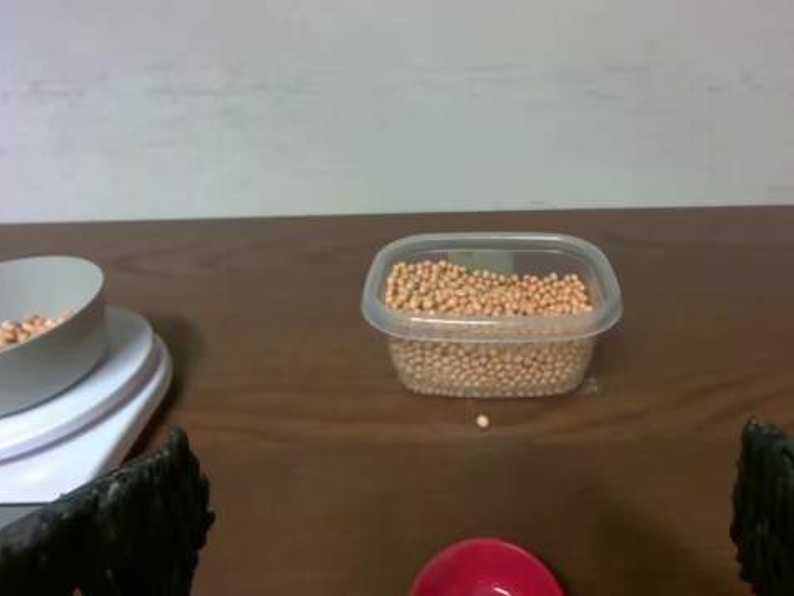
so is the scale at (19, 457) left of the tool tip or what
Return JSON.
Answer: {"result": true}
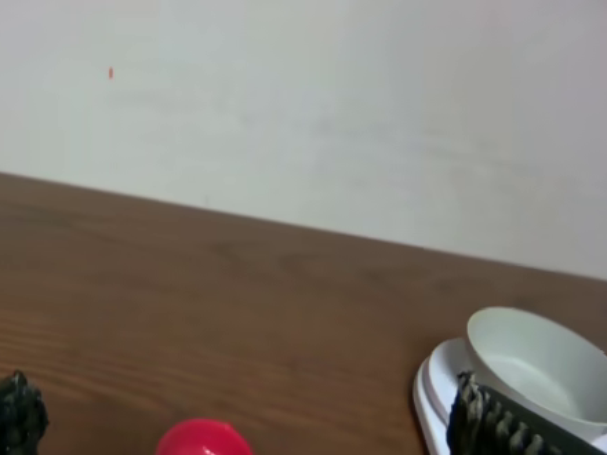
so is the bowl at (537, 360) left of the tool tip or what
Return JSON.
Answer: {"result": false}
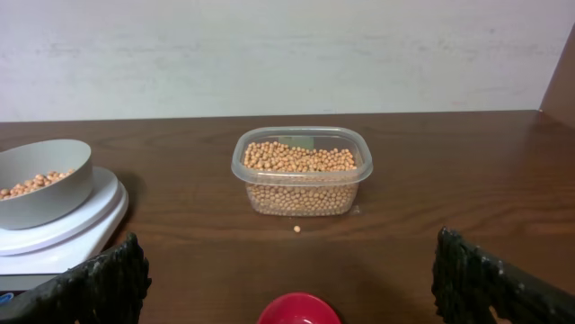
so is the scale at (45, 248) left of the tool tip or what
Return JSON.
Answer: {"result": true}
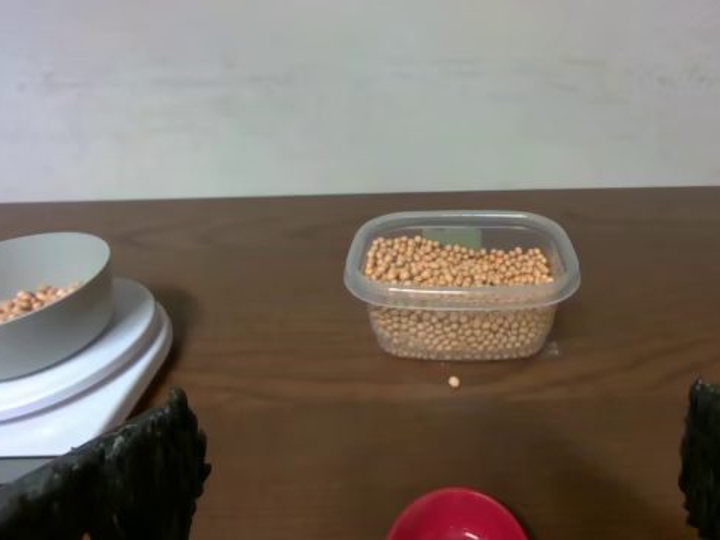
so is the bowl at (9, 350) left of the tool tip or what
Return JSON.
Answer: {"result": true}
